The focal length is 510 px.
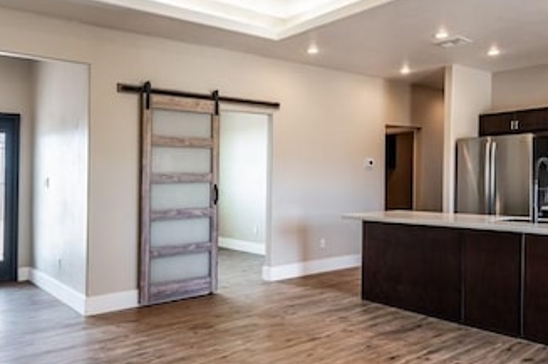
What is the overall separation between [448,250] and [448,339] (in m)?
0.85

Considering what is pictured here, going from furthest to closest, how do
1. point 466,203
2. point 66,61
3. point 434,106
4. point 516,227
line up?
point 434,106
point 466,203
point 66,61
point 516,227

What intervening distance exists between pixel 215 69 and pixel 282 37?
34.1 inches

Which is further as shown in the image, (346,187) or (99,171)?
(346,187)

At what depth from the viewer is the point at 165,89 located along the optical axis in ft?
17.7

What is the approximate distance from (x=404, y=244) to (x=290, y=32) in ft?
8.05

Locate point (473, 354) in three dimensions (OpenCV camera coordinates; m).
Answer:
(1.48, 1.29, 3.76)

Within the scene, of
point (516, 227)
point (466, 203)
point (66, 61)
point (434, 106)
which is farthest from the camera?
point (434, 106)

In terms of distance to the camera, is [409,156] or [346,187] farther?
[409,156]

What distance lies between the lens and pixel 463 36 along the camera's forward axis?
538cm

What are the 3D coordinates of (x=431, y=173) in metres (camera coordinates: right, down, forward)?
(2.59, -0.12, 8.46)

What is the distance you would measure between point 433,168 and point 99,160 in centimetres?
552

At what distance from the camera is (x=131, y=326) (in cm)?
449

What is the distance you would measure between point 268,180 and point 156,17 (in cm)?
249

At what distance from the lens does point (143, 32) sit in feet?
17.2

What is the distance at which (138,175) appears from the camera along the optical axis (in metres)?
5.21

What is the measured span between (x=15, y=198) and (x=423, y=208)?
6102 mm

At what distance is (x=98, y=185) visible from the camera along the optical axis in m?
4.97

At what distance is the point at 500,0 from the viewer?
14.2ft

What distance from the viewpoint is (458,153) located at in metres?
6.71

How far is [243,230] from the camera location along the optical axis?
9182 millimetres

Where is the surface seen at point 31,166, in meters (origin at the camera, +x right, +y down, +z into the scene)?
(-3.11, -0.18, 6.54)

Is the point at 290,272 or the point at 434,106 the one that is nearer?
the point at 290,272
